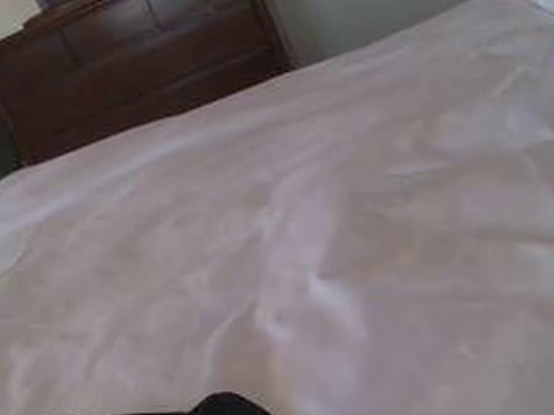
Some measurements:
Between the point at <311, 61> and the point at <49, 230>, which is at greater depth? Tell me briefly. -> The point at <311, 61> is the farther one.
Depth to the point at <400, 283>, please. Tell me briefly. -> 58.0 centimetres, roughly.
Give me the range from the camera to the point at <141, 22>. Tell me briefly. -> Its depth is about 293.9 centimetres.
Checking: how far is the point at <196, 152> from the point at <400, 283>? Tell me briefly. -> Approximately 63.0 centimetres.
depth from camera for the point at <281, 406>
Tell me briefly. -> Approximately 50.7 centimetres.
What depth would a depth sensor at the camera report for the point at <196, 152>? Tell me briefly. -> Somewhere near 115.6 centimetres.
